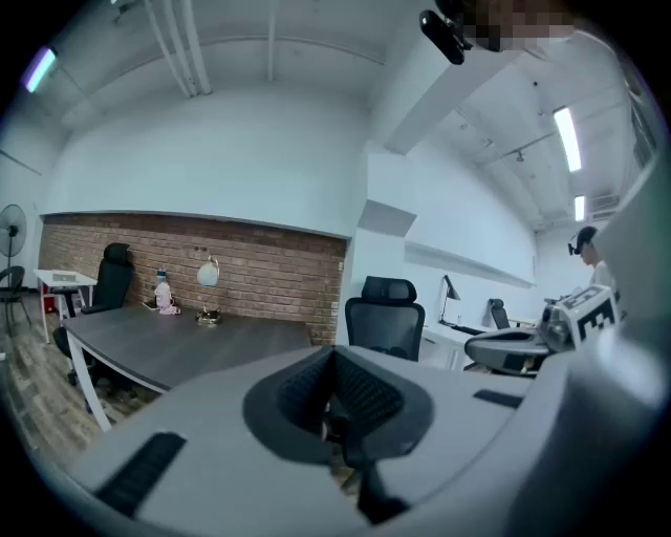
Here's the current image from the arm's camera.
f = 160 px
Prompt: Depth estimate for the surface at [246, 308], please. (in millimeters)
Response: 1034 millimeters

Prompt: please estimate depth for the surface at [349, 278]
(in millimeters)
Response: 1069 millimeters

Prompt: distance the surface at [332, 318] and the surface at [246, 308]
(in millimeters)
Response: 643 millimeters

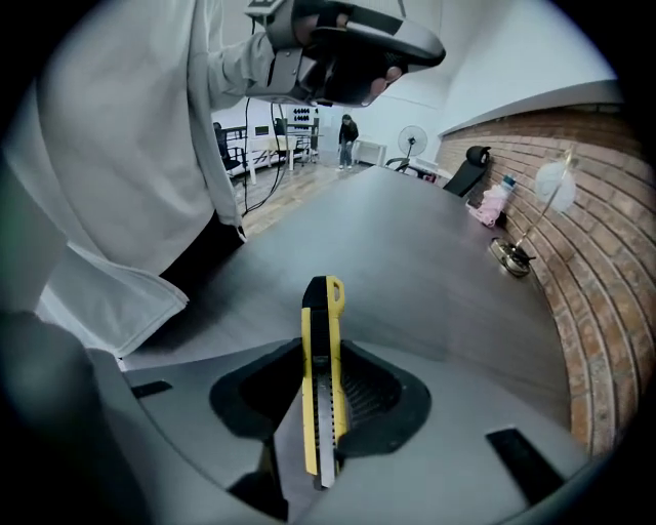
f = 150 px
Prompt: Depth estimate for the surface at [288, 220], please. (in millimeters)
Response: 313 millimeters

Prompt: please estimate depth for the surface at [367, 290]
(in millimeters)
Response: 207 millimeters

Prompt: distance the surface at [395, 304] and the surface at [198, 351]
(in millimeters)
Response: 246 millimeters

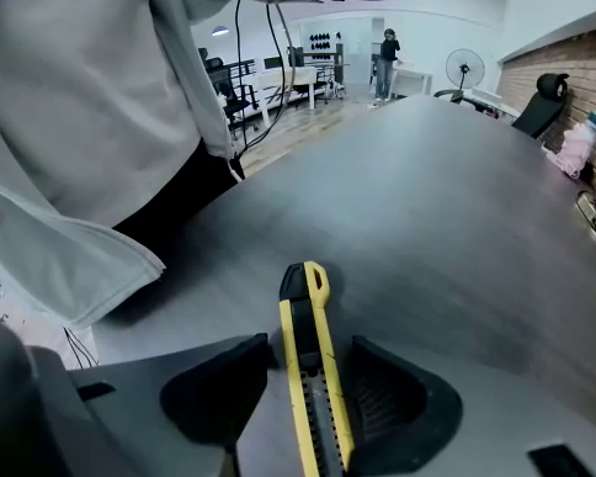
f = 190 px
Prompt: Depth estimate for the surface at [278, 338], please. (in millimeters)
Response: 110 millimeters

Prompt: please estimate depth for the surface at [269, 274]
(in millimeters)
Response: 142 millimeters

Prompt: distance the surface at [349, 270] and the surface at [400, 327]
(in millimeters)
Response: 54 millimeters

